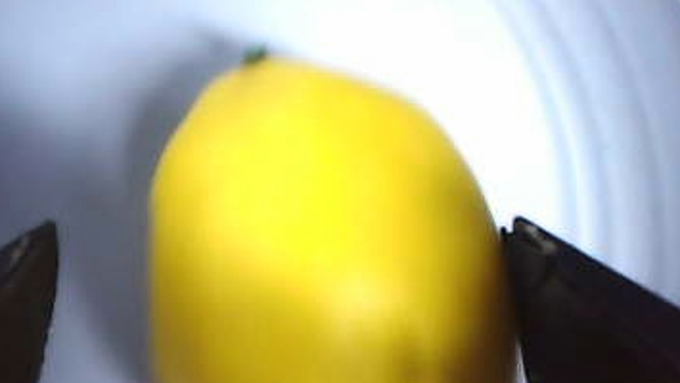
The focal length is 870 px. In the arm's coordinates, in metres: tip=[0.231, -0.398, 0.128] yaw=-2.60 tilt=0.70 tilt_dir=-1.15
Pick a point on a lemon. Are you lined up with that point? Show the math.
Lemon: pixel (332, 326)
Where the gripper would land if lowered straight down: (283, 249)
Error right in the picture ≈ 0.004 m
Error up in the picture ≈ -0.012 m
Picture right, in the arm's axes = (cos(yaw), sin(yaw)) = (cos(-2.60), sin(-2.60)) = (-0.857, -0.516)
Picture up, in the arm's axes = (-sin(yaw), cos(yaw)) = (0.516, -0.857)
Move = error right * picture right + error up * picture up = 0.004 * (-0.857, -0.516) + (-0.012) * (0.516, -0.857) = (-0.010, 0.008) m
New position = tip + move = (0.231, -0.398) + (-0.010, 0.008) = (0.221, -0.390) m
Length of the move = sqrt((-0.010)^2 + 0.008^2) = 0.013 m
Lined up (within 0.02 m)? 0.013 < 0.02, so yes
